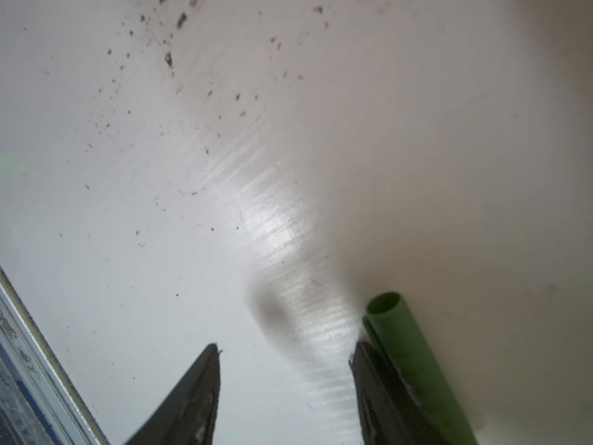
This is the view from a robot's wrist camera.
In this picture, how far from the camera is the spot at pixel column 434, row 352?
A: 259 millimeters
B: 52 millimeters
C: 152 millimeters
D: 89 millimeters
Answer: D
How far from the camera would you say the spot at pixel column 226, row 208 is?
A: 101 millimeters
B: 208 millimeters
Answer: A
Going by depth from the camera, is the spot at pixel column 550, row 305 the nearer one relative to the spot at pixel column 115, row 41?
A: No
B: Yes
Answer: B
